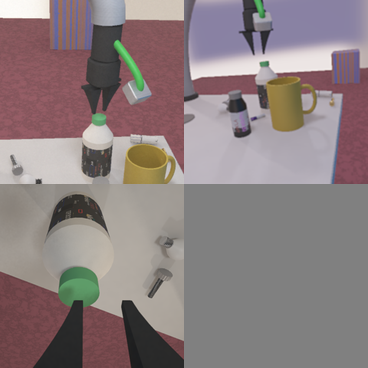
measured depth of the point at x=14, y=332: 1.71 m.
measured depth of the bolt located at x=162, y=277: 0.30 m.
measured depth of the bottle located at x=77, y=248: 0.13 m.
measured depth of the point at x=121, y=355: 2.14 m.
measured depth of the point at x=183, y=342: 2.03 m.
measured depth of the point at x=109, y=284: 0.33 m.
